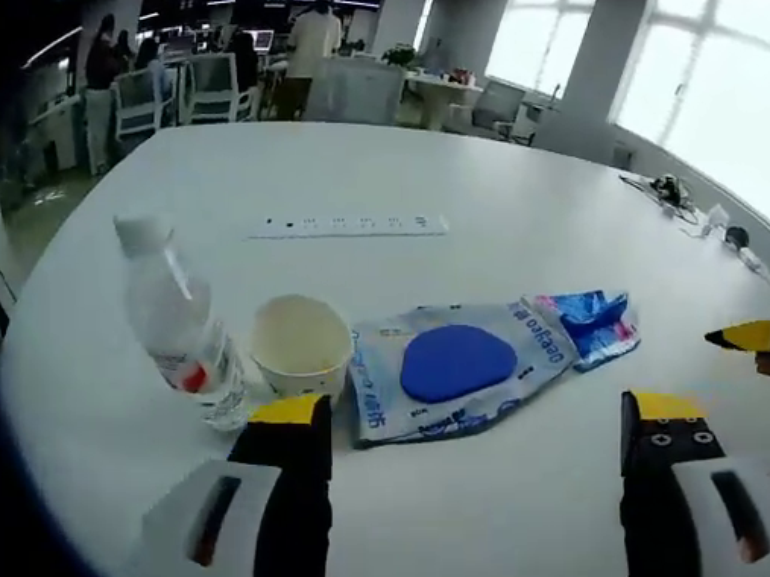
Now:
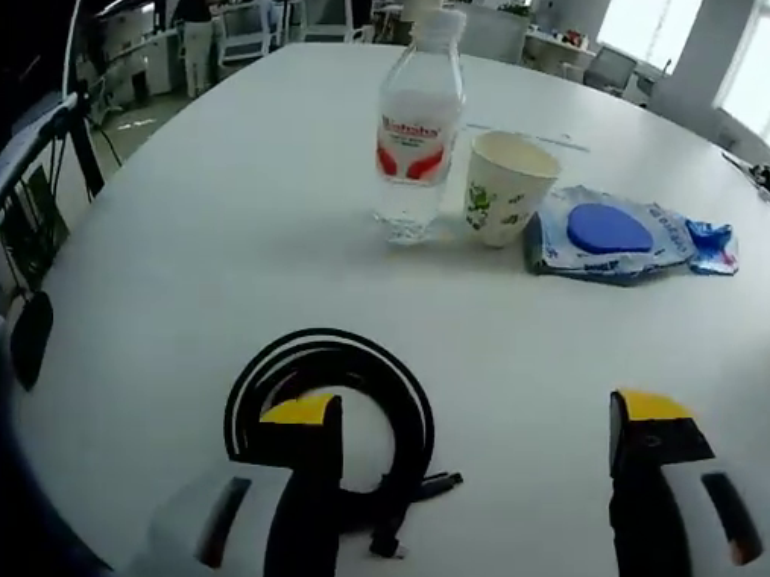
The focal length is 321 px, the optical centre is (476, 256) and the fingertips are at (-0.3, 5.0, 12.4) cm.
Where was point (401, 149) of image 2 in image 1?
[168, 371]
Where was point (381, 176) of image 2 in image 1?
[172, 388]
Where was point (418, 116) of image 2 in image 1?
[163, 345]
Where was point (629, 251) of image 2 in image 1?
[482, 387]
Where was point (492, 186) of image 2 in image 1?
[275, 382]
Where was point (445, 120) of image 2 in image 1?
[188, 344]
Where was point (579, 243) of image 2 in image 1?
[415, 395]
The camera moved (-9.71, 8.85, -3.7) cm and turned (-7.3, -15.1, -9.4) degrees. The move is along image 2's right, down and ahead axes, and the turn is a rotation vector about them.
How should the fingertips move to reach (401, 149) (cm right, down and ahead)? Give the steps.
In image 1: (168, 371)
Lens distortion: too large to triangulate
Estimated depth ≈ 19.0 cm
Right of the camera ≈ -4.7 cm
Down from the camera ≈ -6.7 cm
Offset = (right, down, depth) - fingertips = (-4.7, -6.7, 19.0) - (-0.3, 5.0, 12.4) = (-4.4, -11.7, 6.6) cm
Would closing now pinch that exact spot? no
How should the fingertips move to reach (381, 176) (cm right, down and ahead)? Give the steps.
In image 1: (172, 388)
Lens distortion: too large to triangulate
Estimated depth ≈ 20.9 cm
Right of the camera ≈ -6.5 cm
Down from the camera ≈ -5.4 cm
Offset = (right, down, depth) - fingertips = (-6.5, -5.4, 20.9) - (-0.3, 5.0, 12.4) = (-6.2, -10.4, 8.5) cm
Would closing now pinch that exact spot? no
